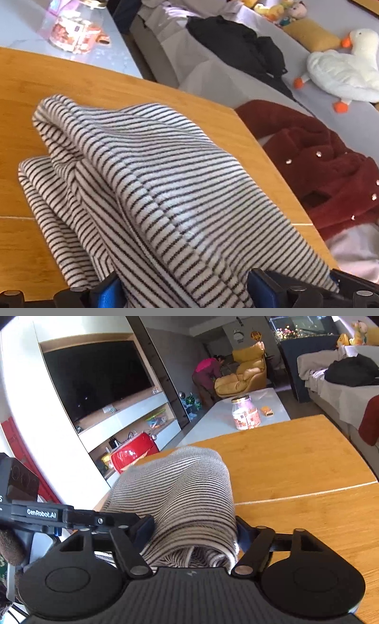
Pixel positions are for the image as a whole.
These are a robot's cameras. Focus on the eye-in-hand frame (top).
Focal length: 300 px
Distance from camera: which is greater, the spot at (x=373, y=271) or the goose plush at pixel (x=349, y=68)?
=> The goose plush at pixel (x=349, y=68) is the farther one.
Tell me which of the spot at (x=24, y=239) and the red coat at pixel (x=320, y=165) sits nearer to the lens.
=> The spot at (x=24, y=239), I think.
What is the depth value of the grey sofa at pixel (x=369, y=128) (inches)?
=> About 52.4 in.
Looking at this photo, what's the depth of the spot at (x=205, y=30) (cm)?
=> Its depth is about 153.1 cm.
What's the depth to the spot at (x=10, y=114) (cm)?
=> The depth is 25.0 cm.
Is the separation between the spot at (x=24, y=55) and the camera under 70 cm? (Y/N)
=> Y
